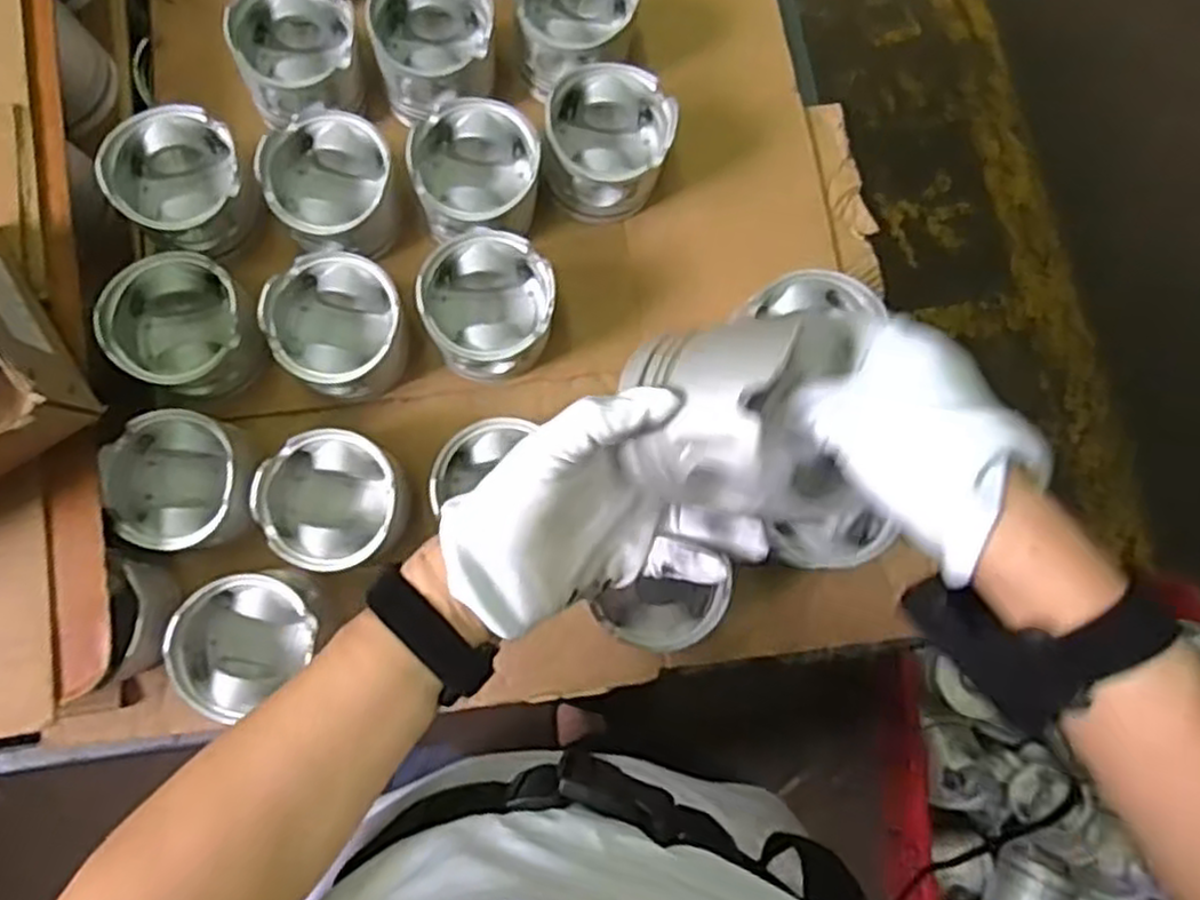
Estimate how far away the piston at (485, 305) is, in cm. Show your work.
Endpoints: (485, 229), (485, 381)
Physical span: about 11.2 cm
Apparent span = 381 - 229 = 152 px
Focal length: about 830 px
Distance = focal length * physical span / apparent span = 830 * 11.2 / 152 = 61.2 cm
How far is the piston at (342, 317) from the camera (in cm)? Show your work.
Endpoints: (259, 327), (408, 327)
Physical span: about 10.6 cm
Apparent span = 408 - 259 = 149 px
Distance = focal length * physical span / apparent span = 830 * 10.6 / 149 = 59.0 cm
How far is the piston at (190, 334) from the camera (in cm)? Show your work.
Endpoints: (93, 327), (258, 329)
Physical span: about 11.7 cm
Apparent span = sqrt((258 - 93)^2 + (329 - 327)^2) = 165 px
Distance = focal length * physical span / apparent span = 830 * 11.7 / 165 = 58.9 cm
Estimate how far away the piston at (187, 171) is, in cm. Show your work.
Endpoints: (96, 181), (251, 181)
Physical span: about 11.5 cm
Apparent span = 251 - 96 = 155 px
Distance = focal length * physical span / apparent span = 830 * 11.5 / 155 = 61.6 cm
